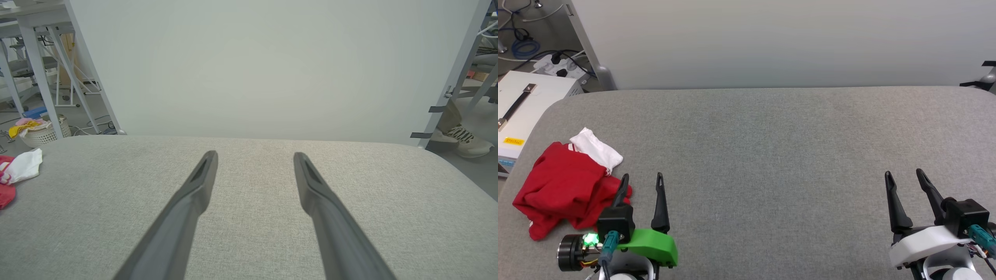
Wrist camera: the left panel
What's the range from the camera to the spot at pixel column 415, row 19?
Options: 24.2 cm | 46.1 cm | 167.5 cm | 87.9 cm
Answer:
46.1 cm
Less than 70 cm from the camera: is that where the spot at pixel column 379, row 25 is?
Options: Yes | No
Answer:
Yes
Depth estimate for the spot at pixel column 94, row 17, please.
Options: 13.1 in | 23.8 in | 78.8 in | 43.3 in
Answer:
23.8 in
